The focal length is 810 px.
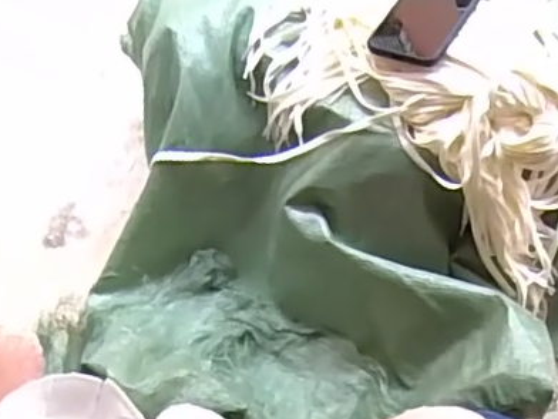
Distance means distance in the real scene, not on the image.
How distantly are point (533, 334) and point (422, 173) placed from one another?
0.200 meters

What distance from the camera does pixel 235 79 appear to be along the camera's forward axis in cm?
92.4

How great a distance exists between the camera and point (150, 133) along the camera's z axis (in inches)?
39.00

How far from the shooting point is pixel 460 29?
81.7 centimetres

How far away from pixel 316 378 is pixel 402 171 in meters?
0.271

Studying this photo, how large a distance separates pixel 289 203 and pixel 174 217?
0.168m

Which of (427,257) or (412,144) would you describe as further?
(427,257)

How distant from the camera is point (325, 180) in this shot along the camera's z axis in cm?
85.7

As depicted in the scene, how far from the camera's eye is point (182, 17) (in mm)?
950

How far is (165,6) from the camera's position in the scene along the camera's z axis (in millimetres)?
986

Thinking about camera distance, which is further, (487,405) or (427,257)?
(427,257)

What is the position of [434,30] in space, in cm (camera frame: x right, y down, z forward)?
(16.0, -18.2, 82.2)

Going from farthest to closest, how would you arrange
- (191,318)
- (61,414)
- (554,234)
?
1. (191,318)
2. (554,234)
3. (61,414)

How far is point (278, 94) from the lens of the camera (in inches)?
35.77

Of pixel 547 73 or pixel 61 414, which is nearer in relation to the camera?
pixel 61 414

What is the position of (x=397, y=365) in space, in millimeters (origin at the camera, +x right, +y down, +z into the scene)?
(137, 180, 914)

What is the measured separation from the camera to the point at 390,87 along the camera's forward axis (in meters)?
0.825

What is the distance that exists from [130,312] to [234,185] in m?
0.194

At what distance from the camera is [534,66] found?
2.750ft

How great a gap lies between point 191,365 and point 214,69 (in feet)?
1.085

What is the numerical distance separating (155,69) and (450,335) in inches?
17.88

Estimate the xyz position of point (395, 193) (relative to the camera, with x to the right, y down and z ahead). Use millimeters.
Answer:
(124, -17, 851)

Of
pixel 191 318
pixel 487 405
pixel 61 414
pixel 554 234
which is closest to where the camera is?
pixel 61 414
